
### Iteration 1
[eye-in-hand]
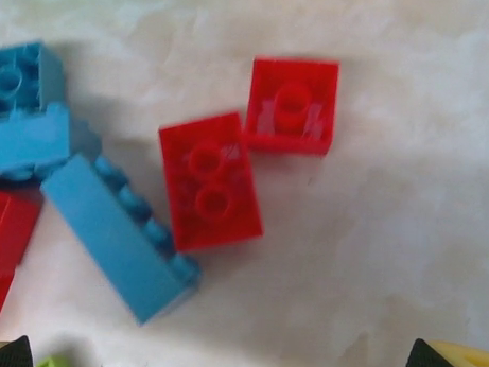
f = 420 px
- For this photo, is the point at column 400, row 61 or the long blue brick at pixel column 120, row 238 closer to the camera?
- That would be the long blue brick at pixel column 120, row 238.

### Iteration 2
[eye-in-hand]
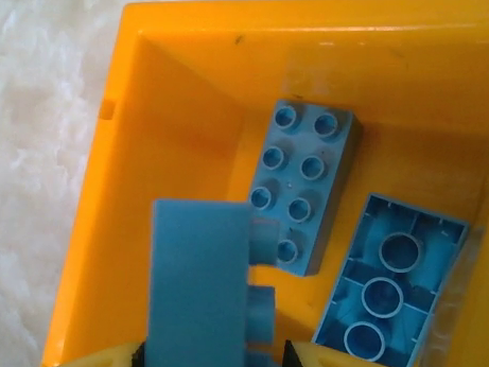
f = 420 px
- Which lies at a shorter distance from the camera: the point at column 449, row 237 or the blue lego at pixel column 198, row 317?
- The blue lego at pixel column 198, row 317, it seems.
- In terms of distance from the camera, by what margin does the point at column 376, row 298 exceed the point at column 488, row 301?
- Approximately 0.060 m.
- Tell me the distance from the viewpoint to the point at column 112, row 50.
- I'd say 0.245 m.
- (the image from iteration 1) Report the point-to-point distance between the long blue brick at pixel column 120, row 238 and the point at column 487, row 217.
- Estimated: 0.138 m.

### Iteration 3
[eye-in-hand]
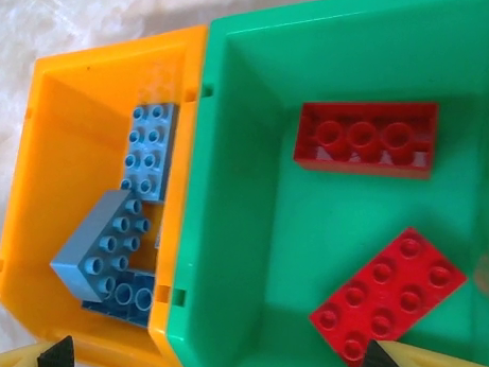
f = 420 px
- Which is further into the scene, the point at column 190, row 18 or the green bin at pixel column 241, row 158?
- Farther: the point at column 190, row 18
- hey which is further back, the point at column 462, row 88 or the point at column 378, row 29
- Probably the point at column 462, row 88.
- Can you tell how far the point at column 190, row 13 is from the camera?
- Depth: 0.305 m.
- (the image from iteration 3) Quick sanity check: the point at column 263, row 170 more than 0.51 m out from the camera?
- nope
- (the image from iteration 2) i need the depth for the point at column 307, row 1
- 0.107 m.
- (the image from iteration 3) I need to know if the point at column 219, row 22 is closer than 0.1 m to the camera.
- nope
